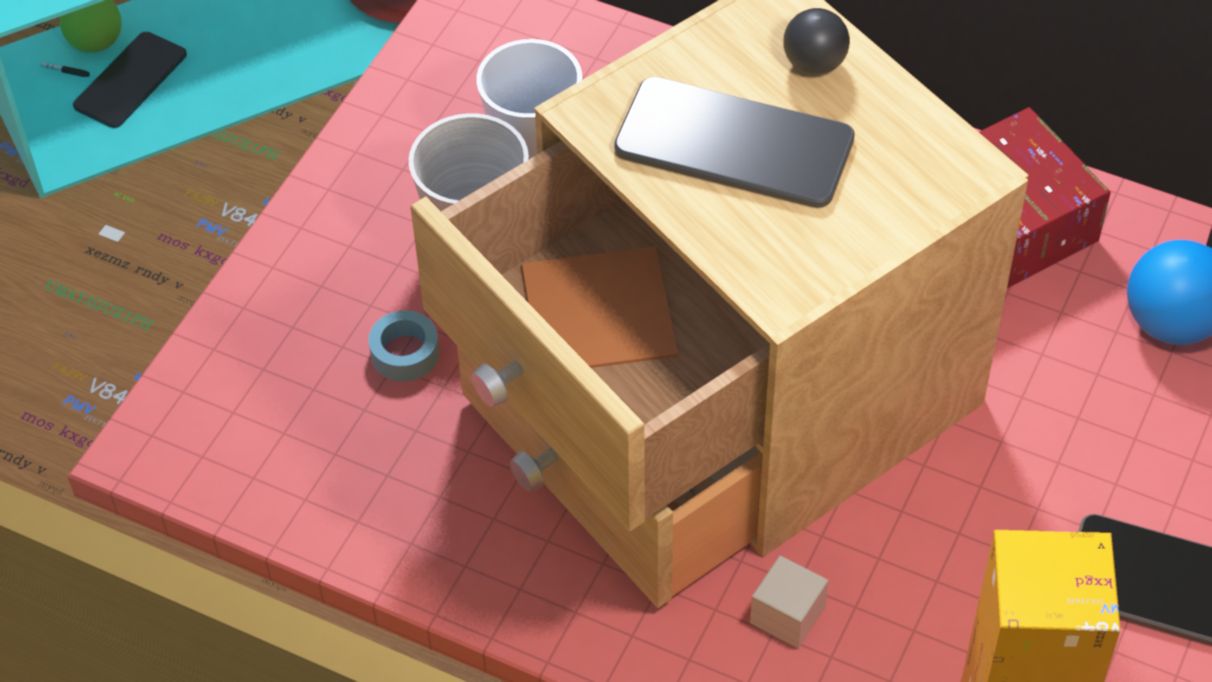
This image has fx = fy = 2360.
Prompt: For this image, is the camera closer to the tile at (605, 305) or not, when compared with pixel (98, 567)? Reply YES or NO.
Response: NO

Prompt: Quick one: depth of pixel (1162, 312)?
Response: 1.64 m

Prompt: Please tell me the depth of pixel (1040, 99) as seen from the camera.
Response: 2.08 m

Prompt: The block at (789, 601) closer than pixel (514, 104)? Reply YES or NO.
Response: YES

